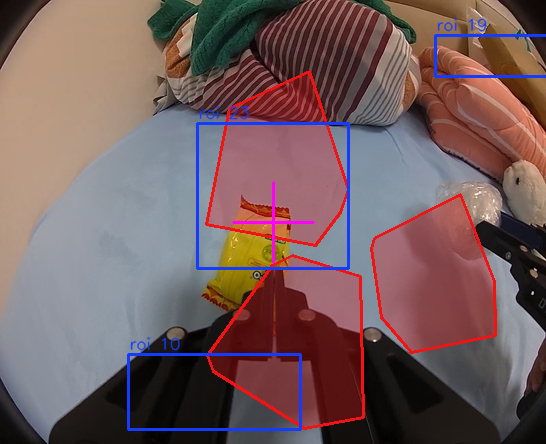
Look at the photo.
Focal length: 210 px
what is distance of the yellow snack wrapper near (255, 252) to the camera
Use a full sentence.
Measured from the camera, the yellow snack wrapper near (255, 252) is 13.4 cm away.

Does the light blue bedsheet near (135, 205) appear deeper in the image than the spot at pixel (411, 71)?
No

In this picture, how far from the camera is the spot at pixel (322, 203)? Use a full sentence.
The z-distance from the camera to the spot at pixel (322, 203) is 19.7 cm.

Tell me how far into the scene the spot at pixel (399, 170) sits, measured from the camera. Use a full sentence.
The spot at pixel (399, 170) lies at roughly 23.3 cm from the camera.

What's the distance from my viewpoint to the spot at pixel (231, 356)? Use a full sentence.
Relative to the camera, the spot at pixel (231, 356) sits at a depth of 5.9 cm.

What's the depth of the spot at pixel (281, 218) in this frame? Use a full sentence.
From the viewpoint of this photo, the spot at pixel (281, 218) is 14.6 cm away.

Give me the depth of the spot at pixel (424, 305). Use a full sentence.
The photo places the spot at pixel (424, 305) at a depth of 12.9 cm.

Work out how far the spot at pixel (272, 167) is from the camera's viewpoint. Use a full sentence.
The estimated depth of the spot at pixel (272, 167) from the camera is 23.2 cm.

